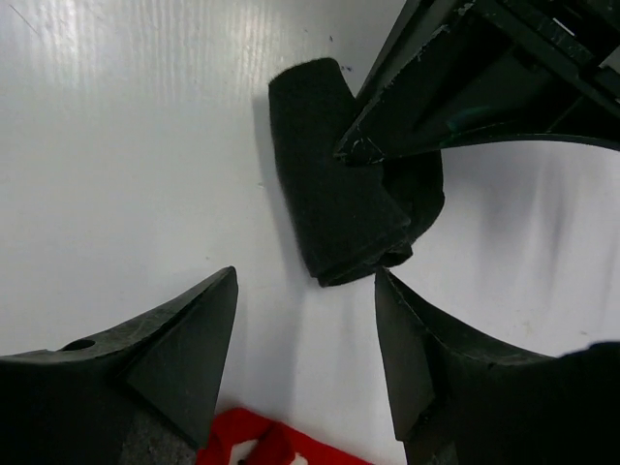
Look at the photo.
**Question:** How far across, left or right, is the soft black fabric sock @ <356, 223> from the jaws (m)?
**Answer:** 0.022 m to the right, more or less.

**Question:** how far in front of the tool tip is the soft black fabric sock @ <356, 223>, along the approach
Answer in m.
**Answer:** Around 0.030 m forward.

